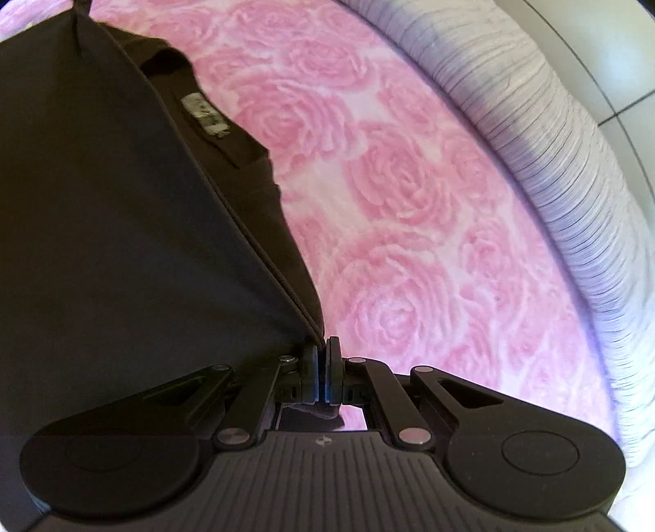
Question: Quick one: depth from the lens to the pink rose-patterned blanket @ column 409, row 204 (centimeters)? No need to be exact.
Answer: It's roughly 31cm from the lens.

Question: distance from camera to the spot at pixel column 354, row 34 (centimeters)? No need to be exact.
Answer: 35cm, roughly.

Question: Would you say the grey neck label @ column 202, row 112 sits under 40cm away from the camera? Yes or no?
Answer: Yes

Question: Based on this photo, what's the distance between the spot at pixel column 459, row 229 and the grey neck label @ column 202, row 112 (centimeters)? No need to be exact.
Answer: Estimated: 30cm.

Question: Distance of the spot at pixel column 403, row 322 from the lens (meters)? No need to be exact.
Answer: That's 0.26m.

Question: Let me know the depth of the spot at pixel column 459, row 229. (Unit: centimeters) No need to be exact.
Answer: I'd estimate 33cm.

